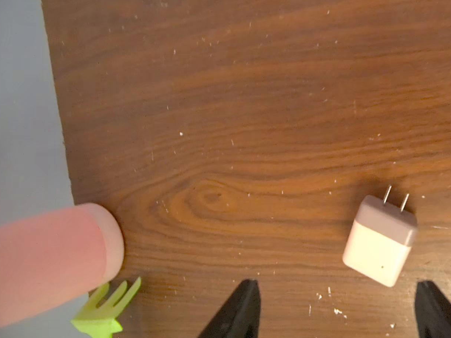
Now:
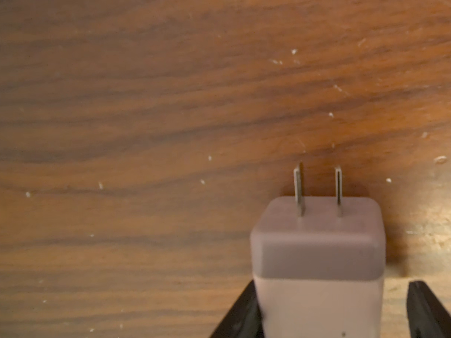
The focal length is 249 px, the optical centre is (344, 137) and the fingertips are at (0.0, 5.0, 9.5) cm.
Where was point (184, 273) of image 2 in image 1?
[313, 242]
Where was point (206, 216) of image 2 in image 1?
[329, 211]
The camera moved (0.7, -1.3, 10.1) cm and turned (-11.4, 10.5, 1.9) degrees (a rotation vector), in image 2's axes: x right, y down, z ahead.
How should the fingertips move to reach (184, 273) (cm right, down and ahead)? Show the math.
In image 1: (313, 242)
Lens distortion: small
Corrected for the turn = (313, 242) rotated by (11.4, -10.5, -1.9) degrees = (271, 192)
Parallax in x = 271 - 184 = 87 px
Pixels from centre = 271 - 344 = -73 px
Depth = (focal length × move right - pixels from centre × move ahead) / parallax = (249 × 0.7 - (-73) × 10.1) / 87 = (174.3 - (-737.3)) / 87 = 911.6 / 87 = 10.5 cm
Right of the camera ≈ -6.8 cm
Down from the camera ≈ 5.4 cm
From the fingertips = (right, down, depth) - fingertips = (-6.8, 5.4, 10.5) - (0.0, 5.0, 9.5) = (-6.8, 0.4, 1.0) cm
Would the fingertips close on that exact spot? no
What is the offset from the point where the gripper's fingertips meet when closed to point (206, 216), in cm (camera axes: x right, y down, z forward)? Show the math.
In image 1: (329, 211)
Lens distortion: small
Corrected for the turn = (329, 211) rotated by (11.4, -10.5, -1.9) degrees = (285, 162)
Parallax in x = 285 - 206 = 79 px
Pixels from centre = 285 - 344 = -59 px
Depth = (focal length × move right - pixels from centre × move ahead) / parallax = (249 × 0.7 - (-59) × 10.1) / 79 = (174.3 - (-595.9)) / 79 = 770.2 / 79 = 9.7 cm
Right of the camera ≈ -5.4 cm
Down from the camera ≈ 2.9 cm
From the fingertips = (right, down, depth) - fingertips = (-5.4, 2.9, 9.7) - (0.0, 5.0, 9.5) = (-5.4, -2.1, 0.2) cm
Would the fingertips close on that exact spot? no
